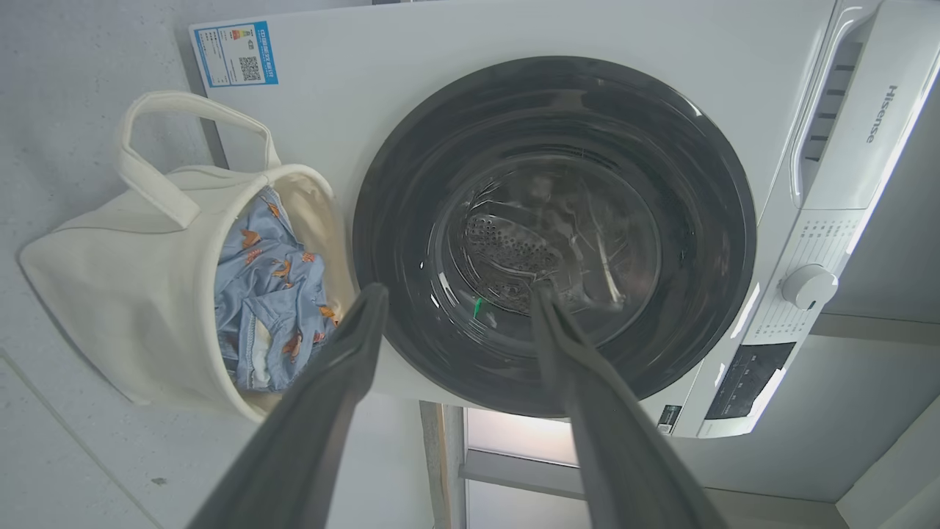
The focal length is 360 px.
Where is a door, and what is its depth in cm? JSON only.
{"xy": [412, 184], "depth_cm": 43.5}
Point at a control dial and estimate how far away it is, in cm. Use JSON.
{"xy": [808, 285], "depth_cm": 40.9}
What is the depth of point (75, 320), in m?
0.32
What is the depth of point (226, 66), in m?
0.44
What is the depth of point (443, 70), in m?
0.39
